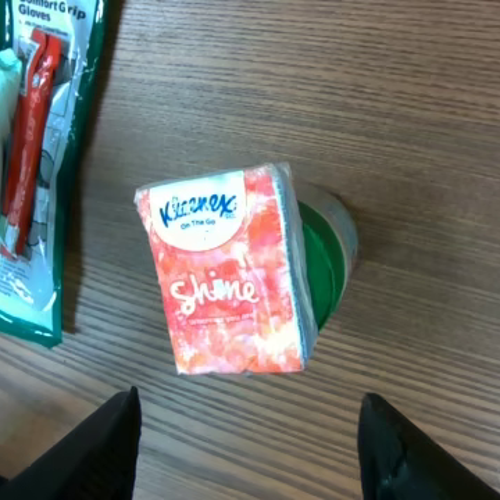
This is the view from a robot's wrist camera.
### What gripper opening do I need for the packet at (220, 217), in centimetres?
5.3 cm

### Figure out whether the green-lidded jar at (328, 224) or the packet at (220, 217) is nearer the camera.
The packet

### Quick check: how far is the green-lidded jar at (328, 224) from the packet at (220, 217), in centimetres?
5.8 cm

